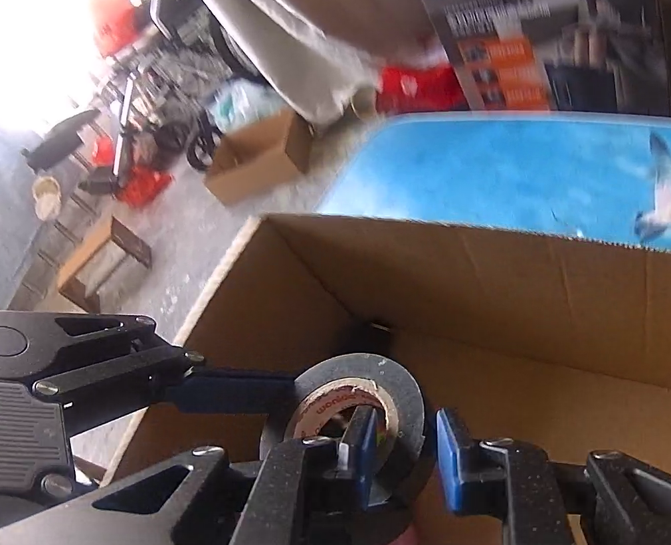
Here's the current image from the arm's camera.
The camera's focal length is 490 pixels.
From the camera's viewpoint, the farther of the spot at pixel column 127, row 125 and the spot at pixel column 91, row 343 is the spot at pixel column 127, row 125.
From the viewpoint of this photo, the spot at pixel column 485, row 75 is 38.4 in away.
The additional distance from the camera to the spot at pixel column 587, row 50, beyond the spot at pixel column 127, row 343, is 23.7 in.
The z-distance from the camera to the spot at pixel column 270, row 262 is 12.0 in.
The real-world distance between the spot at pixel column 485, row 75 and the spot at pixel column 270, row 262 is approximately 34.2 in.
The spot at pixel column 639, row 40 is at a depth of 28.2 in.
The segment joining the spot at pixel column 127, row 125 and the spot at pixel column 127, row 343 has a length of 62.5 in.
